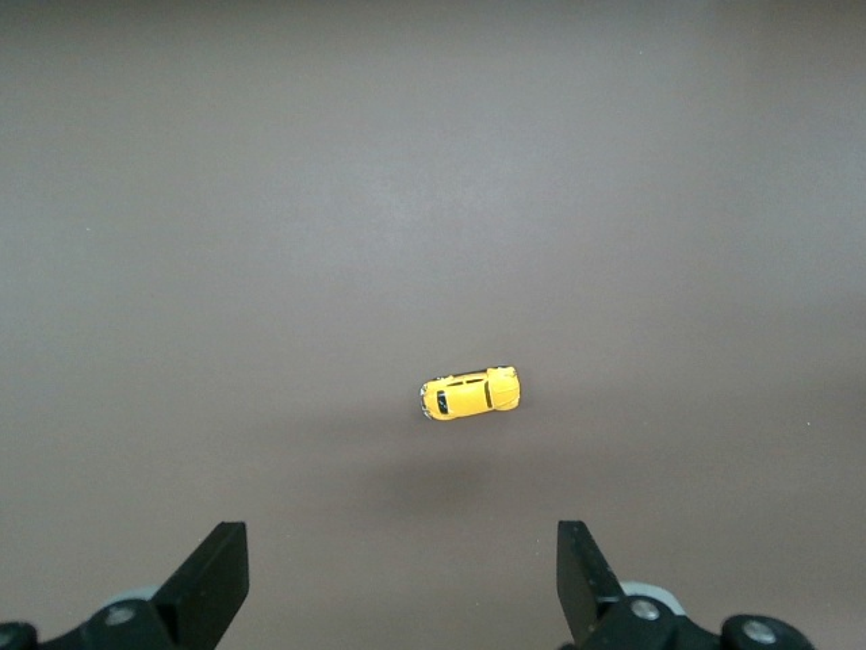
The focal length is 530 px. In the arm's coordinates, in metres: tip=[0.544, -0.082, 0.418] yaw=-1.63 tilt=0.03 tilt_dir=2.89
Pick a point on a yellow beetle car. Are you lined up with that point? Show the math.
Yellow beetle car: at (467, 393)
Going straight down, the gripper lands at: (430, 343)
Error right in the picture ≈ 0.039 m
Error up in the picture ≈ -0.050 m
Picture right, in the arm's axes = (cos(yaw), sin(yaw)) = (cos(-1.63), sin(-1.63)) = (-0.059, -0.998)
Picture up, in the arm's axes = (-sin(yaw), cos(yaw)) = (0.998, -0.059)
Move = error right × picture right + error up × picture up = 0.039 × (-0.059, -0.998) + (-0.050) × (0.998, -0.059) = (-0.052, -0.036) m
Target = tip + move = (0.544, -0.082) + (-0.052, -0.036) = (0.492, -0.118) m
Distance to move = √((-0.052)² + (-0.036)²) = 0.063 m
Lined up (within 0.02 m)? 0.063 ≥ 0.02, so no
